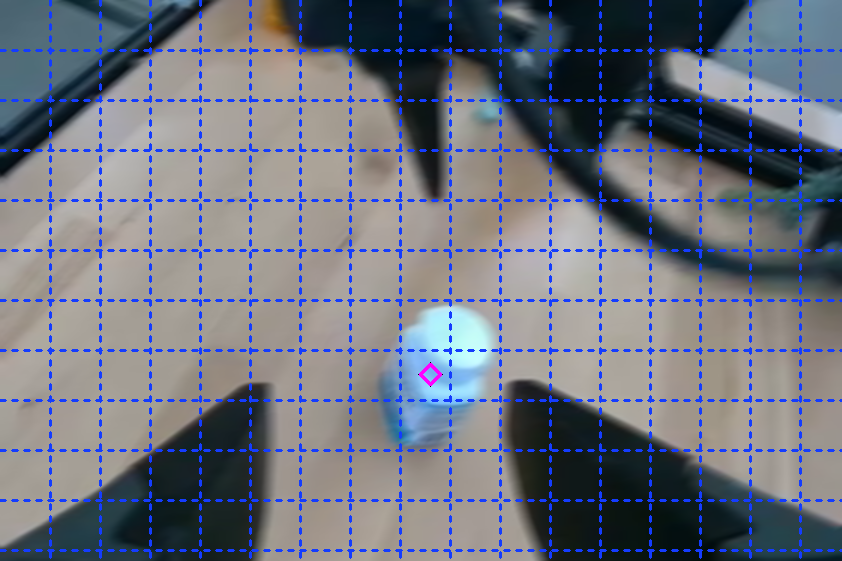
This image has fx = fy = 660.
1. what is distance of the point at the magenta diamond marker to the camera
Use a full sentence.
Seen from the camera, the point at the magenta diamond marker lies at a depth of 34.0 cm.
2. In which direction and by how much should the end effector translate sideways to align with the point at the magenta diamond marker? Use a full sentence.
I need to move sideways to line up with the point at the magenta diamond marker, and the move is 3.8 cm to the right.
